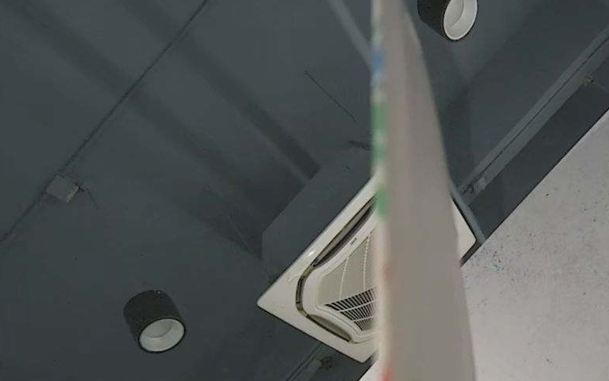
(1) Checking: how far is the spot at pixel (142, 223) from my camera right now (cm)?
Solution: The depth is 210.3 cm.
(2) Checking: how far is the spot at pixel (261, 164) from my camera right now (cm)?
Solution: The depth is 219.6 cm.
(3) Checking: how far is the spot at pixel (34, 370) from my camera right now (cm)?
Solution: The depth is 216.0 cm.
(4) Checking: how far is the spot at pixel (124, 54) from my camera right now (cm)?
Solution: The depth is 185.3 cm.
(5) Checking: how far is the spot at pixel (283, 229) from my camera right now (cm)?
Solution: The depth is 191.1 cm.
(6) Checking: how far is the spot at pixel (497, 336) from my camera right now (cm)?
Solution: The depth is 65.6 cm.
